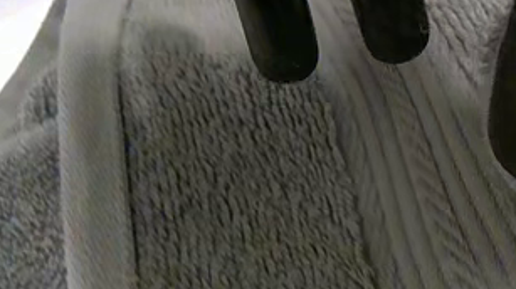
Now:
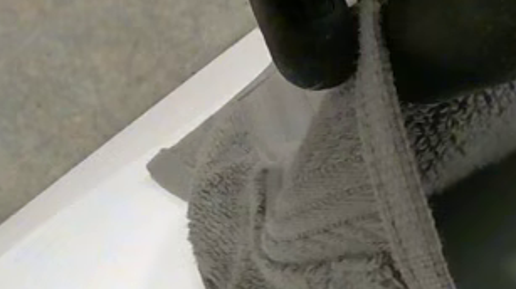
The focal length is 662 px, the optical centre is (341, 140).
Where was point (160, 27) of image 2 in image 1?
out of view
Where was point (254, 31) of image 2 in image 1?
out of view
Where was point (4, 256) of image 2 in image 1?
out of view
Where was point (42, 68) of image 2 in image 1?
out of view
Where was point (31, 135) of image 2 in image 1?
out of view
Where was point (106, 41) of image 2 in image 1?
out of view
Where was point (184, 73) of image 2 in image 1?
out of view
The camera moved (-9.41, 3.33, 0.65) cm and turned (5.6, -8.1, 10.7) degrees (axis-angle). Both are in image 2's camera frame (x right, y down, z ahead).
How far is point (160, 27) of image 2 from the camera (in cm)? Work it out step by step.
In image 1: out of view, so can't triangulate
Depth ≈ 65.7 cm
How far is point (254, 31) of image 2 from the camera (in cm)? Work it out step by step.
In image 1: out of view, so can't triangulate
Depth ≈ 68.9 cm
